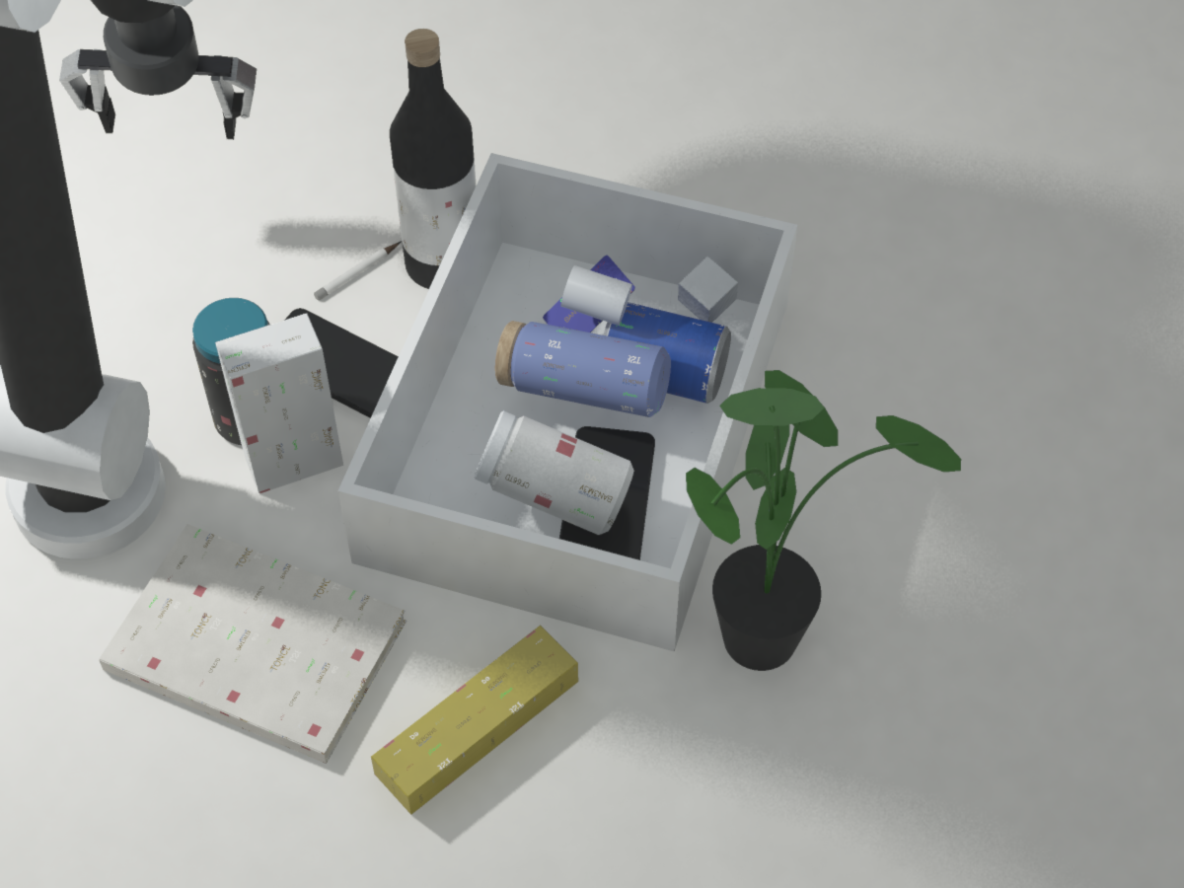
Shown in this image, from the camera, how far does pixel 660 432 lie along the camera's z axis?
1882mm

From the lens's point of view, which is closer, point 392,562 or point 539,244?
point 392,562

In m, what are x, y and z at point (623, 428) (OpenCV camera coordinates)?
(0.029, -0.014, 1.885)

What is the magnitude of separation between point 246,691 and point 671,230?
589mm

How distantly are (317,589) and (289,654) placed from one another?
6.7cm

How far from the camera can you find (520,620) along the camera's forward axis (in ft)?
5.822

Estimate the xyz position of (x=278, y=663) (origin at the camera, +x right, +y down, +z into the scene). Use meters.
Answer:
(-0.268, 0.188, 1.729)

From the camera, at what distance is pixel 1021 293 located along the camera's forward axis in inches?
77.89

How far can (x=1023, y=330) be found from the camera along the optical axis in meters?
1.953

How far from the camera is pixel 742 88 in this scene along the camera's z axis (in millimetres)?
2132

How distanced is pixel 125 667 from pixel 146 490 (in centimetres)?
17.0

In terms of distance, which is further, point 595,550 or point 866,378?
point 866,378

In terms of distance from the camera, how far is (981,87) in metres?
2.133

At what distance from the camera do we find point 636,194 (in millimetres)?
1892

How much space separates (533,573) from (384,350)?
324mm

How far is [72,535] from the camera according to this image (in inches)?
70.16

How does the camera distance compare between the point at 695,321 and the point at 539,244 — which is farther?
the point at 539,244
